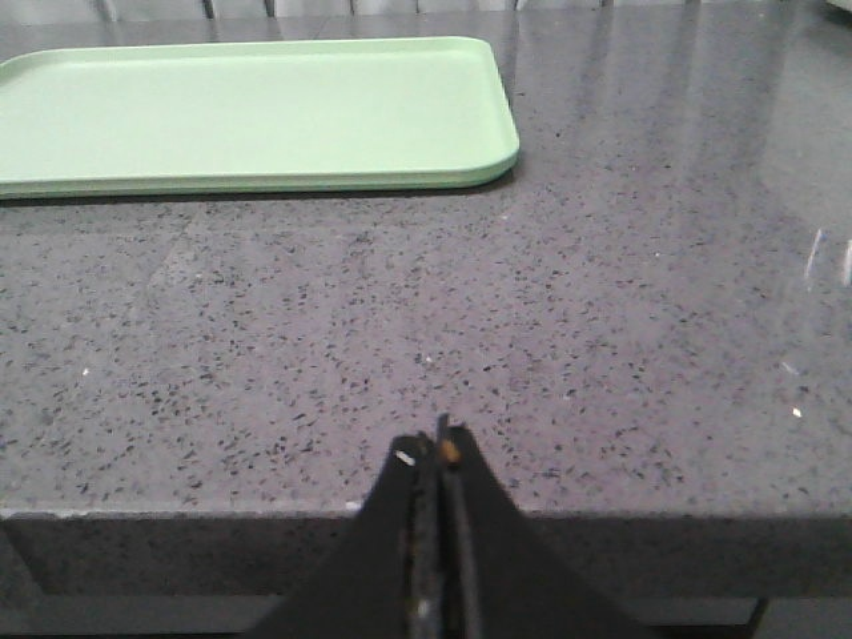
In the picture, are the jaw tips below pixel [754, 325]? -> Yes
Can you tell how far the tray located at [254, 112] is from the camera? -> About 42.5 cm
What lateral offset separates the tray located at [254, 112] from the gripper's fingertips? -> 11.3 cm left
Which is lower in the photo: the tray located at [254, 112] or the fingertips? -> The fingertips
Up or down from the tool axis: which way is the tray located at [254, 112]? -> Up
